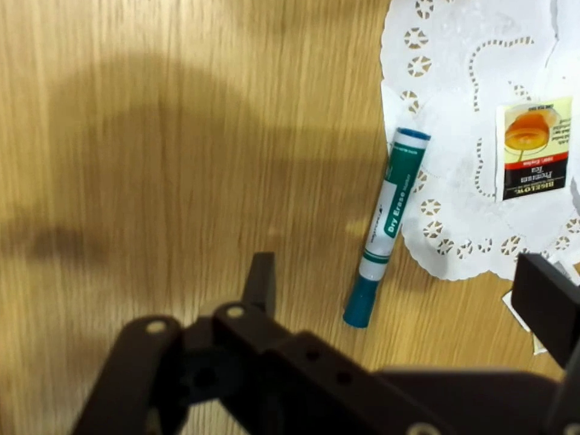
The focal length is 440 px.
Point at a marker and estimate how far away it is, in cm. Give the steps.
Pixel: (388, 224)
Edge pixels: (349, 325), (413, 130)
Apparent span = √((413 − 349)² + (325 − 130)²) = 205 px
Real span ≈ 12.5 cm
Distance = focal length × real span ÷ apparent span = 440 × 12.5 ÷ 205 = 26.8 cm
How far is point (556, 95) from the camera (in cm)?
26.6
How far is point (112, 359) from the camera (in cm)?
9.7
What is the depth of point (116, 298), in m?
0.261
